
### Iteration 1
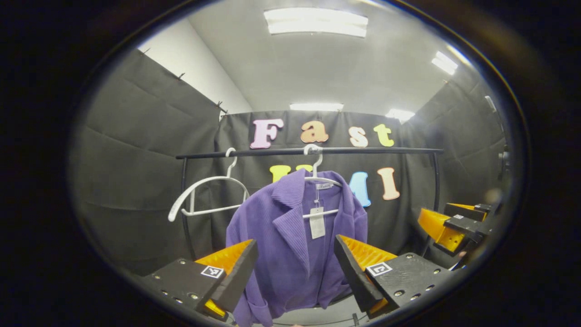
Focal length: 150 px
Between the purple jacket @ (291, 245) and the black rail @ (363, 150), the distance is 32 cm.

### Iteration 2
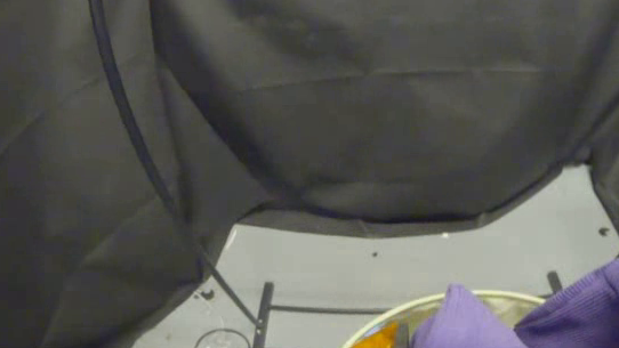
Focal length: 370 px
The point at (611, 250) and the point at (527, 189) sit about 41 cm from each other.
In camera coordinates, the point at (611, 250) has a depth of 90 cm.

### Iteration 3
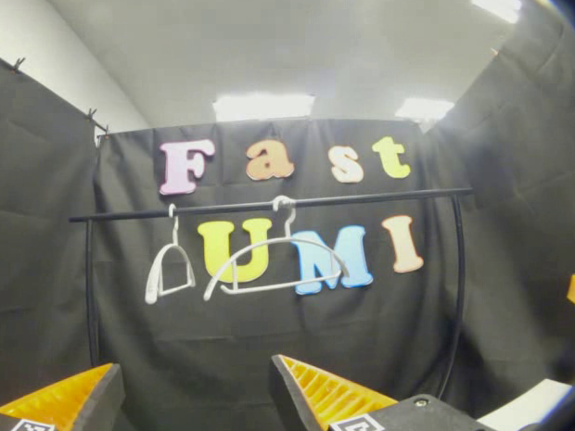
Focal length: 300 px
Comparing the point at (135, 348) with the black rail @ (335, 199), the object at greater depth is the point at (135, 348).
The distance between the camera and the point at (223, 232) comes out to 130 cm.
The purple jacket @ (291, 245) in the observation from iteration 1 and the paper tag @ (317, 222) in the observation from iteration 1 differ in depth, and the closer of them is the purple jacket.
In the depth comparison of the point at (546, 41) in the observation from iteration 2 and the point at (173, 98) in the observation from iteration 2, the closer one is the point at (546, 41) in the observation from iteration 2.
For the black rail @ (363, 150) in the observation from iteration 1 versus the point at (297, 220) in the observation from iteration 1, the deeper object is the black rail @ (363, 150) in the observation from iteration 1.
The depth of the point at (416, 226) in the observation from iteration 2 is 120 cm.
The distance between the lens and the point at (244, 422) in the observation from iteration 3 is 93 cm.
